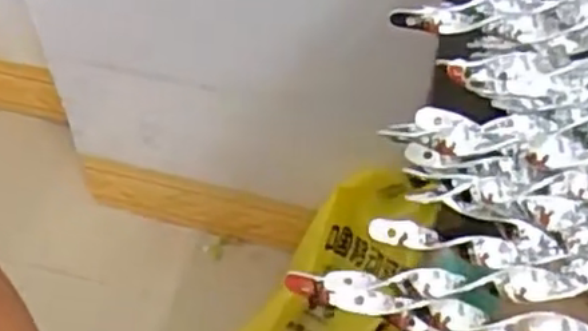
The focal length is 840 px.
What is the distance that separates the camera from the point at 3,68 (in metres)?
1.273

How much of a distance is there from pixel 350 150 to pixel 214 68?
0.621 feet

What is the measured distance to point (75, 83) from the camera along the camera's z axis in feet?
3.262

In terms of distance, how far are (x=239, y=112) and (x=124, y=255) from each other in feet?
1.142

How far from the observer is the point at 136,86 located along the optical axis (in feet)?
3.181

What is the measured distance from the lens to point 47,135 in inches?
51.62

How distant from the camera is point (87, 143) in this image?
3.598 ft

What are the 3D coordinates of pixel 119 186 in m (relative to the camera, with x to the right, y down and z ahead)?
(-0.256, 0.030, 1.208)

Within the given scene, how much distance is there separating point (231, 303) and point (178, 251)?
114 millimetres

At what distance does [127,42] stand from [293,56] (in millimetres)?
186

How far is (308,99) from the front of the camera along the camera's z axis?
3.012 feet

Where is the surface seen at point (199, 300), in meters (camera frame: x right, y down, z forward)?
(-0.133, 0.189, 1.159)

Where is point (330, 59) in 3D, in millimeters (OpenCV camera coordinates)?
(36, -108, 848)

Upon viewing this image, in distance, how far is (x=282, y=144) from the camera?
100.2 cm

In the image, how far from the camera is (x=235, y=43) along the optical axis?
857 millimetres

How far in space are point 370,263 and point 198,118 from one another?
0.267 metres

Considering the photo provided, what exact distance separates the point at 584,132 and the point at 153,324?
901 mm

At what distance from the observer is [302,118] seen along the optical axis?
95.0cm
